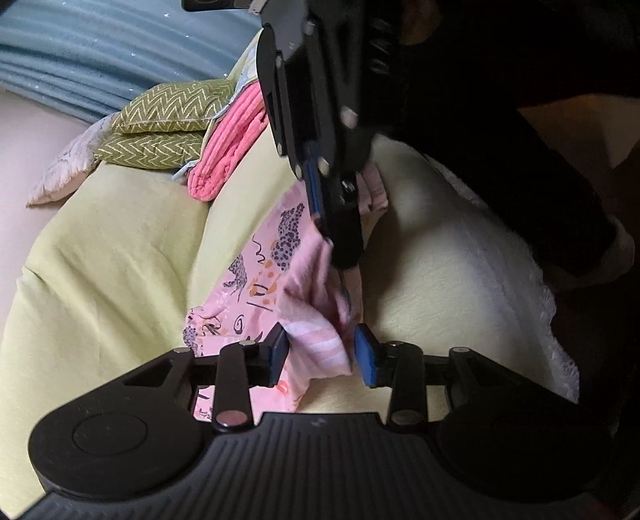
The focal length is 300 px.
(1) What is the true 3D distance from the pale yellow-green fabric-covered sofa seat at <112, 248> to the spot at <403, 370>? Use millimeters. Roughly is fine.
Solution: 796 millimetres
(2) From where this photo was taken, how far away is the pale yellow-green fabric-covered sofa seat at <112, 248>? Use millimeters. Roughly is fine.
Solution: 635 millimetres
(3) What is the depth value of the rolled coral-pink ribbed cloth at <228, 156>? Use millimeters. Roughly is fine.
Solution: 751 millimetres
(4) What's the length of the vector from the rolled coral-pink ribbed cloth at <228, 156> to the spot at <153, 329>? Use millimeters. Roughly is fine.
Solution: 496 millimetres
(5) Is it more than 320 millimetres from the camera to the spot at <153, 329>? (yes/no)
Solution: yes
